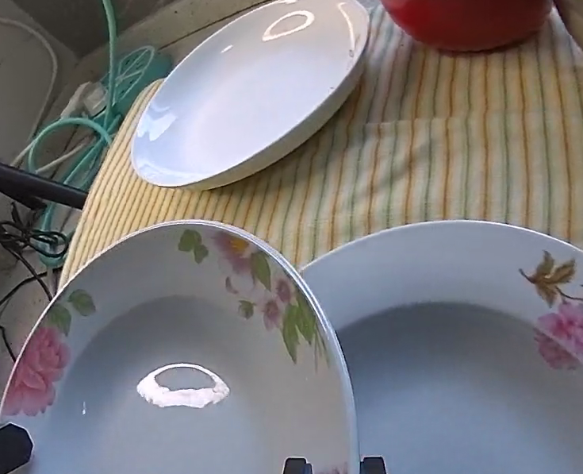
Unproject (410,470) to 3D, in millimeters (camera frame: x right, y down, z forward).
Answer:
(43, 83, 158)

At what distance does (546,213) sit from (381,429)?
0.112 m

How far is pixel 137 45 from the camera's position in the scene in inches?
23.18

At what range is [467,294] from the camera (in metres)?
0.163

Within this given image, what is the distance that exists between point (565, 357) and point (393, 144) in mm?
139

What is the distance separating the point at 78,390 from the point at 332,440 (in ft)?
0.436

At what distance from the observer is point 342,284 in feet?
0.623

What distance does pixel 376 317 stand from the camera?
0.180m

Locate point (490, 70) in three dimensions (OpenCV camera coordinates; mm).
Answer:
(103, -95, 240)

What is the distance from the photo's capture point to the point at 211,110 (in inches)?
13.89

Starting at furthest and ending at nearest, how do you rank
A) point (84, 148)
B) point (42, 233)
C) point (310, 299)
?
point (84, 148) > point (42, 233) > point (310, 299)

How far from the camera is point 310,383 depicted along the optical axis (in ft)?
0.436

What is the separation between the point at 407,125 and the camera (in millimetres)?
242

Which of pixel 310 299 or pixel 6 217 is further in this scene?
pixel 6 217

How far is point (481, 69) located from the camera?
0.244 metres

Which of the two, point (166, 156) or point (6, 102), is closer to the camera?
point (166, 156)

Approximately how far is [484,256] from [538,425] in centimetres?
6.2

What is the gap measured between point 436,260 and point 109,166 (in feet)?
1.042

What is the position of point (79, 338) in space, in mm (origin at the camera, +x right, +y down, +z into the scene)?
(-94, 41, 200)

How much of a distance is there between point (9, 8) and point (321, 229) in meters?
0.588

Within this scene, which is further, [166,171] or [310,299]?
[166,171]

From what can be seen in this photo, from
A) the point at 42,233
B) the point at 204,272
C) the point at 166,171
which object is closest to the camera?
the point at 204,272

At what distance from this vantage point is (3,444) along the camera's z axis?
0.168 m
